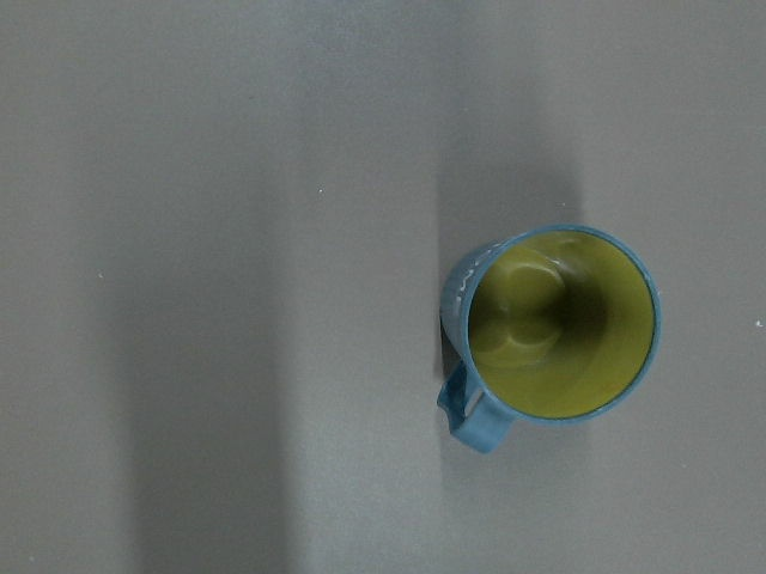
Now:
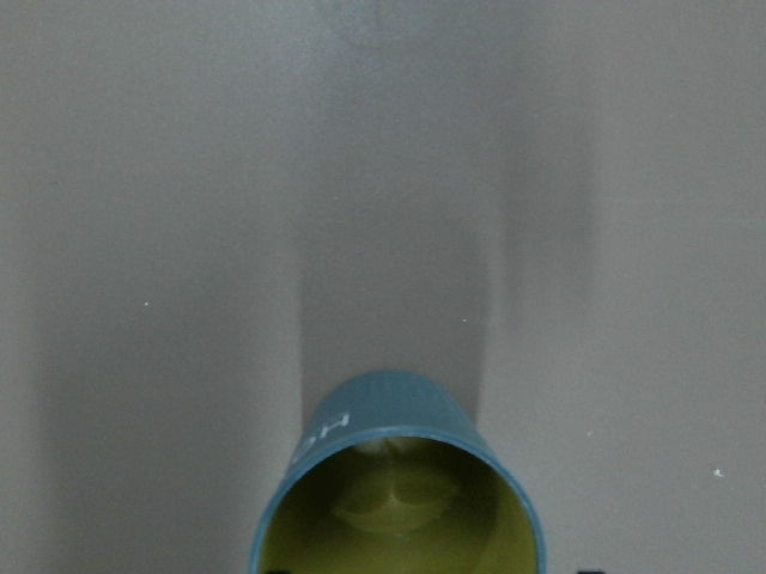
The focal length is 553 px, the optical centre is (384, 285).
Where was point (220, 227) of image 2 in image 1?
[385, 127]
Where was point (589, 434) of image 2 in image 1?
[666, 291]
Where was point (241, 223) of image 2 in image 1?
[401, 123]
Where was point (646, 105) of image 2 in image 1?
[711, 36]
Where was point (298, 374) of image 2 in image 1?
[442, 241]
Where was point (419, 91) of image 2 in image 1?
[538, 23]
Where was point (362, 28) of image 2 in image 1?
out of view
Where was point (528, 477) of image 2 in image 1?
hidden
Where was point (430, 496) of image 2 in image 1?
[542, 337]
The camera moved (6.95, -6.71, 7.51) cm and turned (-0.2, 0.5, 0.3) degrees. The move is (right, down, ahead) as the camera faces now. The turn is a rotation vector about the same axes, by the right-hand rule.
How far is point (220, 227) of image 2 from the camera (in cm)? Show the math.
In image 1: (385, 127)
Lens distortion: small
With the camera's turn undone = (385, 127) rotated by (0.2, -0.5, -0.3) degrees = (379, 125)
Parallax in x = 379 − 220 = 159 px
Pixels from centre = 379 − 384 = -5 px
Depth = (focal length × move right − pixels from centre × move ahead) ÷ parallax = (553 × 6.95 − (-5) × 7.51) ÷ 159 = (3843.35 − (-37.55)) ÷ 159 = 3880.9 ÷ 159 = 24.4 cm
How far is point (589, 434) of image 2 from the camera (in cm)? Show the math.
In image 1: (666, 291)
Lens distortion: small
With the camera's turn undone = (666, 291) rotated by (0.2, -0.5, -0.3) degrees = (660, 288)
Parallax in y = 288 − 434 = -146 px
Pixels from centre = 288 − 285 = 3 px
Depth = (focal length × move down − pixels from centre × move ahead) ÷ parallax = (553 × (-6.71) − 3 × 7.51) ÷ (-146) = (-3710.63 − 22.53) ÷ (-146) = -3733.16 ÷ (-146) = 25.6 cm
